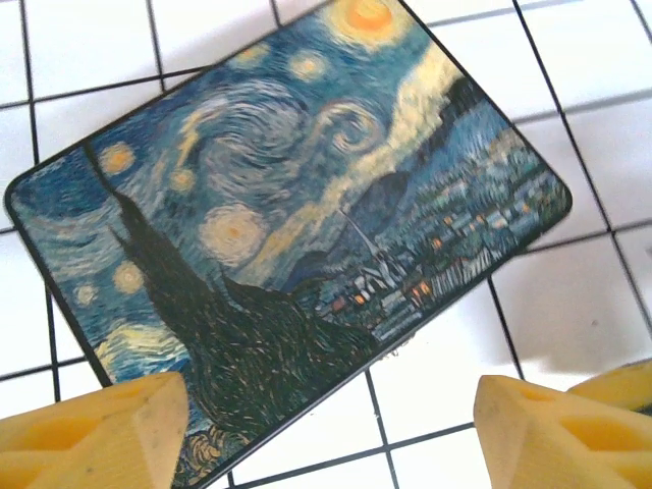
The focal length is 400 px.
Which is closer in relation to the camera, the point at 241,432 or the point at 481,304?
the point at 241,432

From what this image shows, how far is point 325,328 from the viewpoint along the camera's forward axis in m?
0.192

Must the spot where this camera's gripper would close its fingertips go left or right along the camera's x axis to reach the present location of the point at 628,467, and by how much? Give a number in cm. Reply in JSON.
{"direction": "right", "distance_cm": 4.2}

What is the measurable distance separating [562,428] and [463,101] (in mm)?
200

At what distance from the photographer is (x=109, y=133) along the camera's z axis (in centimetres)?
21.7

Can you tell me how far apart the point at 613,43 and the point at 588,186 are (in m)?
0.133

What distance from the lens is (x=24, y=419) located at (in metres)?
0.069

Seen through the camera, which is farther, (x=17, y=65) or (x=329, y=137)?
(x=17, y=65)

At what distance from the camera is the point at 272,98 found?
0.229 m

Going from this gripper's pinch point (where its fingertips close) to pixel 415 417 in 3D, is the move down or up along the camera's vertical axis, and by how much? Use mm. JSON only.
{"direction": "down", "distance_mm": 76}

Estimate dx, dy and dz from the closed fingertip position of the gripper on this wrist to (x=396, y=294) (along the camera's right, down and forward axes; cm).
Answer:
(3.4, -1.1, 10.2)

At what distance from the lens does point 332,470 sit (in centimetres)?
25.2

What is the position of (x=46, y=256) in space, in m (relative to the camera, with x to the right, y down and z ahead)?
(-0.139, 0.005, 0.199)

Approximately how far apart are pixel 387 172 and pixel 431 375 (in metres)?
0.139

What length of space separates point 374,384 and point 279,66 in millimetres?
206

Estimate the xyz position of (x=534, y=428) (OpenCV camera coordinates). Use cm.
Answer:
(3.6, 3.1, 6.8)

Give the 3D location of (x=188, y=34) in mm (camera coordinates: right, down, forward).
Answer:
(-109, -172, 323)

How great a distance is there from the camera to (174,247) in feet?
0.676

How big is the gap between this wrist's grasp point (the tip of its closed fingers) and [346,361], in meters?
0.095

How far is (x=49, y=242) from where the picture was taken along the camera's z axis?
0.201 m

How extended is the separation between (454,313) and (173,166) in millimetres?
202

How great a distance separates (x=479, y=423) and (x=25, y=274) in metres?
0.305

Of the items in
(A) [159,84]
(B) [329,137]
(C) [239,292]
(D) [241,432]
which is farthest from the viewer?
(A) [159,84]

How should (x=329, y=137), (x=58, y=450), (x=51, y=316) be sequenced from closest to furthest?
(x=58, y=450) → (x=329, y=137) → (x=51, y=316)

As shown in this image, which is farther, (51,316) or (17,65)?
(17,65)

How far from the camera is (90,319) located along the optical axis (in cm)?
19.3

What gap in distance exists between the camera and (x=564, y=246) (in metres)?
0.289
